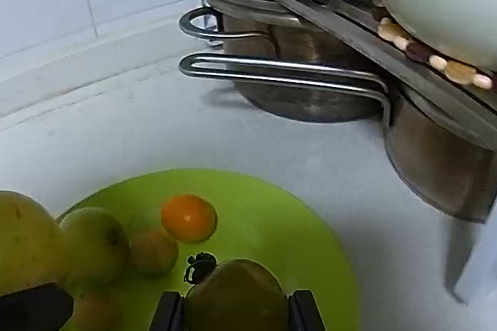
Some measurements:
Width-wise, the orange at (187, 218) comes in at 3.7 centimeters.
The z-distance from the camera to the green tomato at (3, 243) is 12.2 centimeters.
